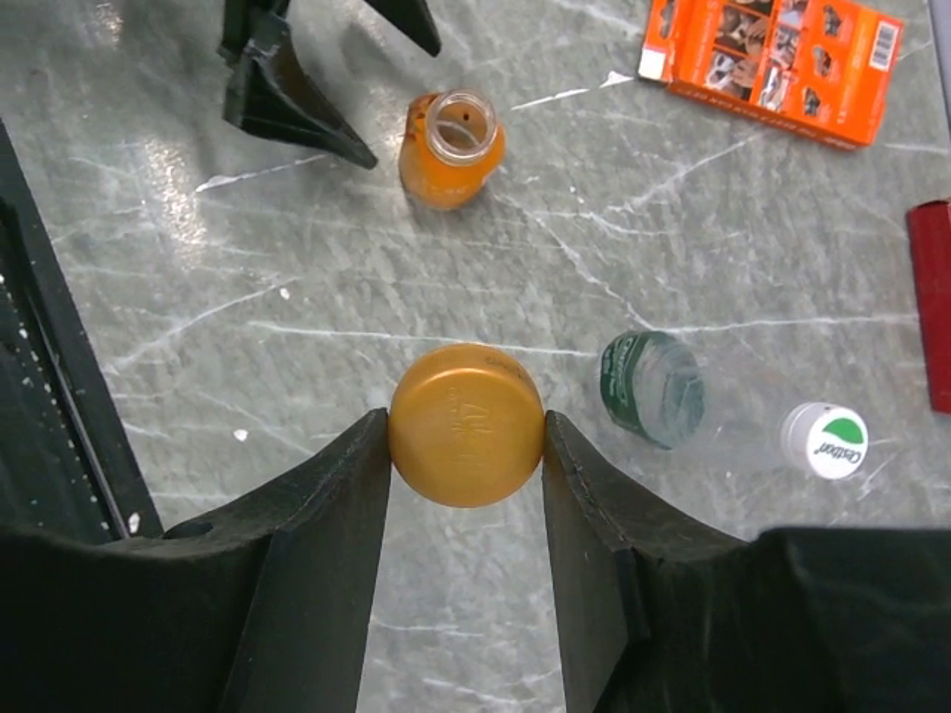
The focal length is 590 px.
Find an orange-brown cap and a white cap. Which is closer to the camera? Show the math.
Orange-brown cap: at (467, 416), depth ~ 14.2 cm
White cap: at (823, 434), depth ~ 24.6 cm
Compare the depths: 14.2 < 24.6
Closer to the camera: orange-brown cap
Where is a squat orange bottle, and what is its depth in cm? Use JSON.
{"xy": [453, 141], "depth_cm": 33.2}
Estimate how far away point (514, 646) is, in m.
0.48
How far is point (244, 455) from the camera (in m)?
0.42
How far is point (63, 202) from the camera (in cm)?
38.5
